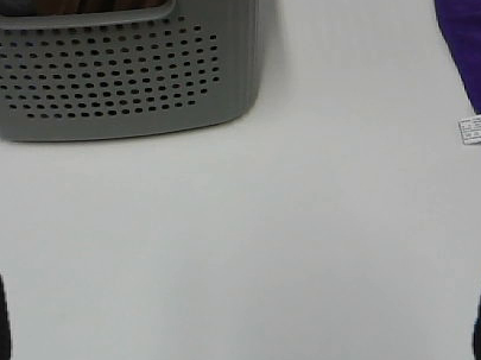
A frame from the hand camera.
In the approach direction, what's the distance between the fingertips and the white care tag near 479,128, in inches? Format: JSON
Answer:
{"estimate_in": 13.8}
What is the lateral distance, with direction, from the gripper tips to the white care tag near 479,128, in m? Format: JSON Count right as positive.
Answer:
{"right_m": 0.196}
